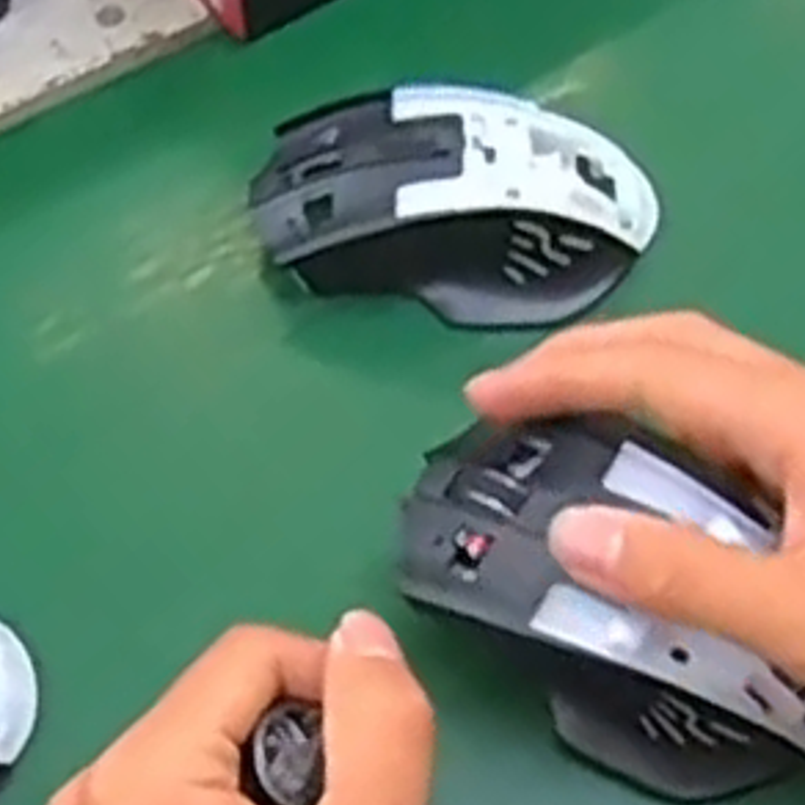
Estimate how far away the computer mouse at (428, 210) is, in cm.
47.4
